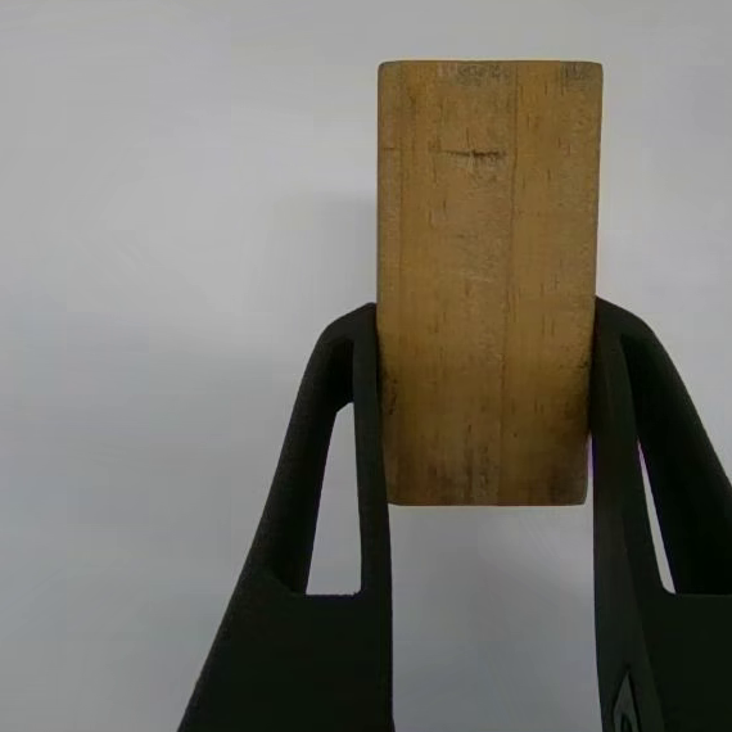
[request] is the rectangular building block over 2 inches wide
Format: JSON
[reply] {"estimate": false}
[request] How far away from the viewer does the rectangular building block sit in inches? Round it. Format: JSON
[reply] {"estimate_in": 5}
